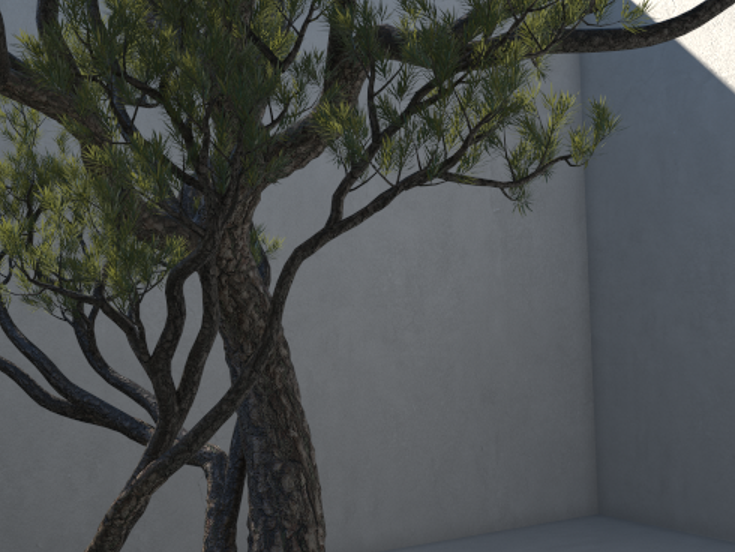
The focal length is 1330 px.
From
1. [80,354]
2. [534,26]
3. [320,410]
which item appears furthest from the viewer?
[320,410]

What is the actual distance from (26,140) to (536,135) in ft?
4.85

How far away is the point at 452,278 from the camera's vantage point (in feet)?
19.9

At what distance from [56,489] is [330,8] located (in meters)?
3.77

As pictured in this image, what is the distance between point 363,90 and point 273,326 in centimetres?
418

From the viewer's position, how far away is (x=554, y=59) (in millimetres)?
6388

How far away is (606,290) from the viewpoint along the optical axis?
636cm

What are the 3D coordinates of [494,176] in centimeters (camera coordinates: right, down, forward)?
(59, -47, 620)

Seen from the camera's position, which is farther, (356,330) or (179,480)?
(356,330)

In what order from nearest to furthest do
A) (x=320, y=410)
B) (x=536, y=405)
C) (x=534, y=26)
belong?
1. (x=534, y=26)
2. (x=320, y=410)
3. (x=536, y=405)

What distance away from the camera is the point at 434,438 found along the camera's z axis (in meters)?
6.01

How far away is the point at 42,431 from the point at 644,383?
2748mm

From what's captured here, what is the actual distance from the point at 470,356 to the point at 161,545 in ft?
5.50

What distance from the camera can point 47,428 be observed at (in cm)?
512

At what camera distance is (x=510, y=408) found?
20.4 feet

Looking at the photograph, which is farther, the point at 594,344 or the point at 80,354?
the point at 594,344

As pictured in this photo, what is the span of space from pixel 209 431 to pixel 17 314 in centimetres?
343

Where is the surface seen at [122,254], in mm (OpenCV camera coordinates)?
(-328, -29, 1783)

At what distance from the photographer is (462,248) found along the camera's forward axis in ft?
20.0

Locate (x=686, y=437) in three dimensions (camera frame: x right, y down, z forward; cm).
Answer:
(143, 72, 593)

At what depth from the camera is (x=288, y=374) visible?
2432 millimetres

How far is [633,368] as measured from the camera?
20.4 feet

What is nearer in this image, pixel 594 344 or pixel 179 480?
pixel 179 480
